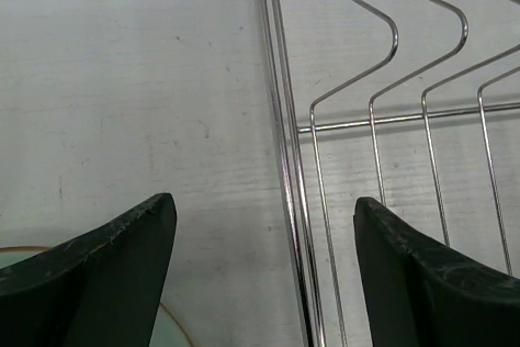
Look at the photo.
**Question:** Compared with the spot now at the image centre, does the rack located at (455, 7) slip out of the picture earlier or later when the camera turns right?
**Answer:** Later

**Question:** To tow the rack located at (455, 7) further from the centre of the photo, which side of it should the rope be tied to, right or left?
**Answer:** Right

